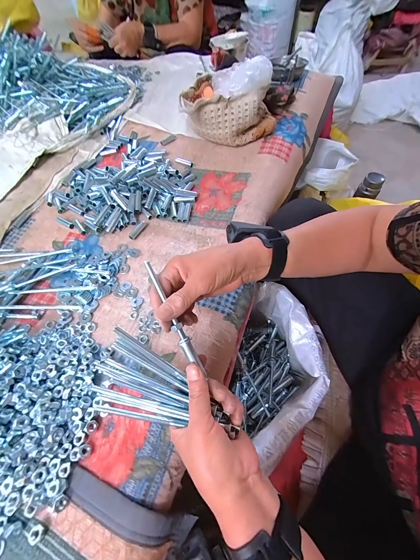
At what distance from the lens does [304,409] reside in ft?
1.104

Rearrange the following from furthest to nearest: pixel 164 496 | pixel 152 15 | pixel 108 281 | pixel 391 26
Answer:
pixel 391 26 → pixel 152 15 → pixel 108 281 → pixel 164 496

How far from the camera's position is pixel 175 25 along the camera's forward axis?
0.887 m

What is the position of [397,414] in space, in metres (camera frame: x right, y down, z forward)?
(0.209, 0.149, 0.268)

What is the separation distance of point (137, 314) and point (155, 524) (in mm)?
240

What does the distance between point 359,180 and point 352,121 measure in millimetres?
495

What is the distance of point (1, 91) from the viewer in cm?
67.2

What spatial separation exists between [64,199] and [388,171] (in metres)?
1.562

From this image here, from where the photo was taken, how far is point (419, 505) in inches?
9.05

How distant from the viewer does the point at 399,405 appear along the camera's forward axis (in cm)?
26.5

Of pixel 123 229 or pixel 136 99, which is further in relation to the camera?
pixel 136 99

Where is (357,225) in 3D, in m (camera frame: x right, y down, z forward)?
(0.198, -0.074, 0.325)

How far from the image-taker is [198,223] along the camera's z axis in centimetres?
46.0

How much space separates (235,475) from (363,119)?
6.523 feet

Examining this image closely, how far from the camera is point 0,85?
0.666 m

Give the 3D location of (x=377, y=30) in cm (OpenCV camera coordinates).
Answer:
(119.9, -178.8, 172.3)

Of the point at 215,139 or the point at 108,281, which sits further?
the point at 215,139

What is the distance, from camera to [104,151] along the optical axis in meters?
0.599

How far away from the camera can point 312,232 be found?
31.8cm

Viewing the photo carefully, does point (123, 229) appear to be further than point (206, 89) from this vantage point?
No

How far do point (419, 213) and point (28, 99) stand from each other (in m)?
0.957

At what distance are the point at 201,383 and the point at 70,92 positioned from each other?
894 millimetres

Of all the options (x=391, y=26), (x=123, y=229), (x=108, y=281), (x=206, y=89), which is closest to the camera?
(x=108, y=281)
